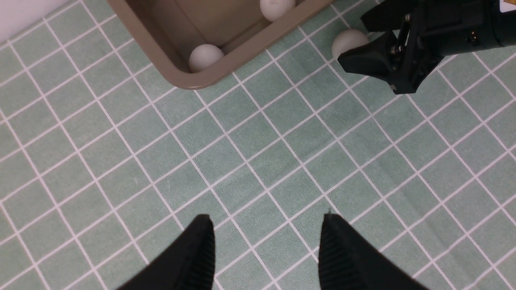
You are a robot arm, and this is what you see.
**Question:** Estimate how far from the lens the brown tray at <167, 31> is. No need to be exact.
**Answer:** 16 inches

